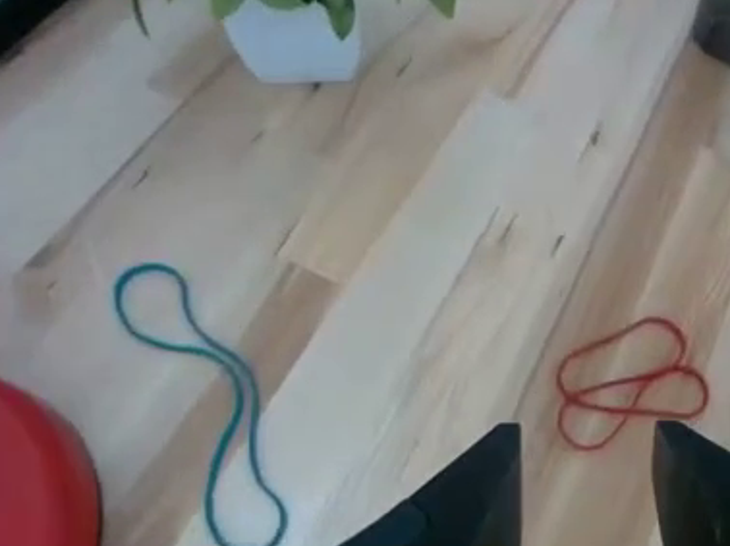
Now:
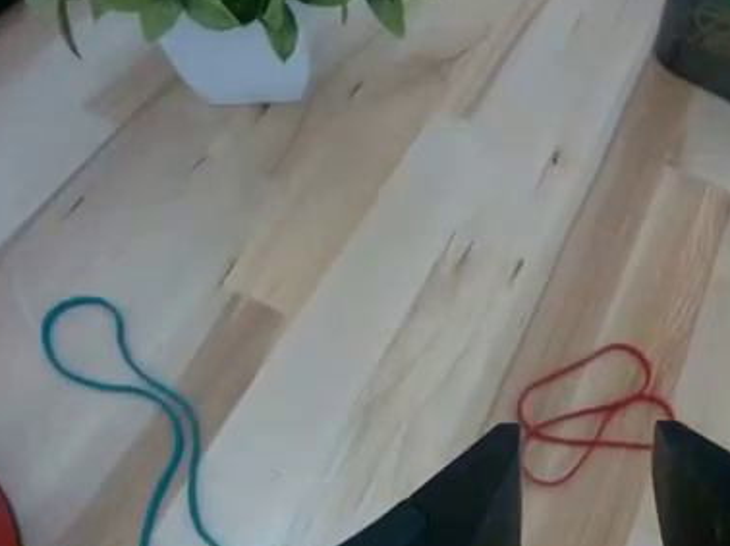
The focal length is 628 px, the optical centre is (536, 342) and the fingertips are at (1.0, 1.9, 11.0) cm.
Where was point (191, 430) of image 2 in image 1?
[251, 390]
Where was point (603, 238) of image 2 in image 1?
[641, 216]
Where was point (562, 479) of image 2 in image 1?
[600, 444]
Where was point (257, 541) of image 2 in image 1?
[312, 495]
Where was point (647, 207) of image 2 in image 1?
[684, 187]
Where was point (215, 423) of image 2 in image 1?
[273, 384]
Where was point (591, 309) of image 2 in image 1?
[628, 284]
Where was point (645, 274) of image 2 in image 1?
[681, 252]
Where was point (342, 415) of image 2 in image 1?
[391, 379]
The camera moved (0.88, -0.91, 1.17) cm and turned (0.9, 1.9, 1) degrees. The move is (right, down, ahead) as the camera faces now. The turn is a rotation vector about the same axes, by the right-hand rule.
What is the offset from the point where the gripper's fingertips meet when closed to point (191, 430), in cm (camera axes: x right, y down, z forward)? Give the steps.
Same point in image 1: (251, 390)
Lens distortion: small
With the camera's turn undone = (251, 390) rotated by (-0.9, -1.9, -1) degrees = (226, 406)
Shift in x = 226 − 191 = 35 px
Pixels from centre = 226 − 536 = -310 px
Depth = (focal length × move right − pixels from centre × move ahead) ÷ shift = (628 × 0.88 − (-310) × 1.17) ÷ 35 = (552.64 − (-362.7)) ÷ 35 = 915.34 ÷ 35 = 26.2 cm
Right of the camera = (x − centre x) × depth ÷ focal length = (191 − 536) × 26.2 ÷ 628 = -14.4 cm
Down from the camera = (y − centre y) × depth ÷ focal length = (430 − 342) × 26.2 ÷ 628 = 3.7 cm
From the fingertips = (right, down, depth) − fingertips = (-14.4, 3.7, 26.2) − (1.0, 1.9, 11.0) = (-15.4, 1.8, 15.2) cm
Between the fingers? no
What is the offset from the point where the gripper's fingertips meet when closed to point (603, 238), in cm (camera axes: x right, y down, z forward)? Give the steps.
Same point in image 1: (641, 216)
Lens distortion: small
With the camera's turn undone = (641, 216) rotated by (-0.9, -1.9, -1) degrees = (617, 225)
Shift in x = 617 − 603 = 14 px
Pixels from centre = 617 − 536 = 81 px
Depth = (focal length × move right − pixels from centre × move ahead) ÷ shift = (628 × 0.88 − 81 × 1.17) ÷ 14 = (552.64 − 94.77) ÷ 14 = 457.87 ÷ 14 = 32.7 cm
Right of the camera = (x − centre x) × depth ÷ focal length = (603 − 536) × 32.7 ÷ 628 = 3.5 cm
Down from the camera = (y − centre y) × depth ÷ focal length = (238 − 342) × 32.7 ÷ 628 = -5.4 cm
From the fingertips = (right, down, depth) − fingertips = (3.5, -5.4, 32.7) − (1.0, 1.9, 11.0) = (2.5, -7.3, 21.7) cm
Between the fingers? no
